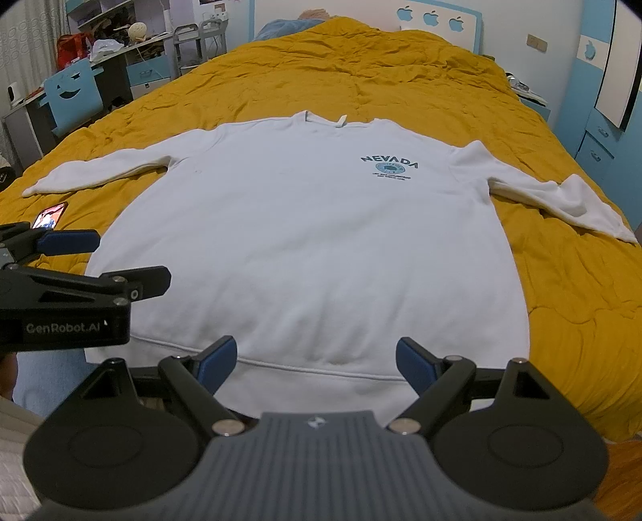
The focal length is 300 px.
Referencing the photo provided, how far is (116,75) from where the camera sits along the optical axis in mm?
1499

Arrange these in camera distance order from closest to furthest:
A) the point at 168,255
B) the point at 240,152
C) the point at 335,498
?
the point at 335,498
the point at 168,255
the point at 240,152

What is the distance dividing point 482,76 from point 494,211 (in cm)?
128.2

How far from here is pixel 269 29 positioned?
1232mm

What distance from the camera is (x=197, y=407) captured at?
0.06 m

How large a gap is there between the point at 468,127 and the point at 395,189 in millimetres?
369

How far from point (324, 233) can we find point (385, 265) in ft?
0.24

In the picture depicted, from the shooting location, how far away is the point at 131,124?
2.073 ft

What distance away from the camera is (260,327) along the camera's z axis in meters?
0.24

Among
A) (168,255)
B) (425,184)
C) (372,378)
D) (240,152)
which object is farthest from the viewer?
(240,152)

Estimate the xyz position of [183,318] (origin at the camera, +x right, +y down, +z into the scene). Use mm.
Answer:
(-121, 43, 247)

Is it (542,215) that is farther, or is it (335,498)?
(542,215)

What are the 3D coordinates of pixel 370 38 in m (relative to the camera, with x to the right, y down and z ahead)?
(0.260, -1.181, 1.161)

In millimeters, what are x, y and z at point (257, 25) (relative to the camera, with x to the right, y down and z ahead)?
(-421, -1686, 1509)

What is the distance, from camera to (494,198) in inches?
15.09

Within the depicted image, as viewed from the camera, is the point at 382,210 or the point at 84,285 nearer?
the point at 84,285

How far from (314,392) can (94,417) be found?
184 mm

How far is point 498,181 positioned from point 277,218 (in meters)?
0.33

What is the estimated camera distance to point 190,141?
0.53 metres

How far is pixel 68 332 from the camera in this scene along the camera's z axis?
0.278 feet

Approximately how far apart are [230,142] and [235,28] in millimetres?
1841

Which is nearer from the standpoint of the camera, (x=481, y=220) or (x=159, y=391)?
(x=159, y=391)

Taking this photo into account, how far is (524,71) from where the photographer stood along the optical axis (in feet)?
4.27
